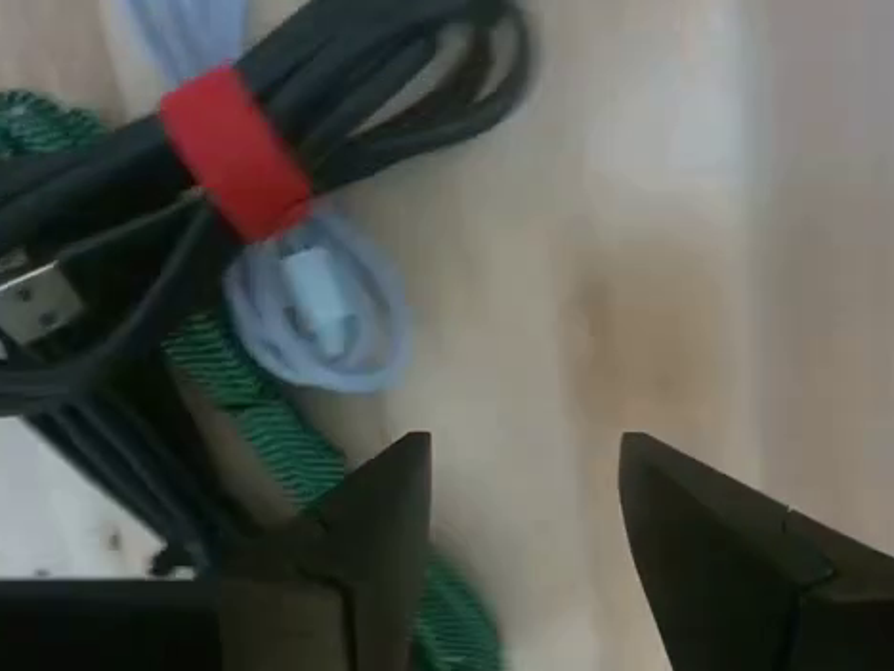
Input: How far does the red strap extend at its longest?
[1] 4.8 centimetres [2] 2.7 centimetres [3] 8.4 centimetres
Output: [2]
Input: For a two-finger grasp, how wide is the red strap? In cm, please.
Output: 1.5 centimetres
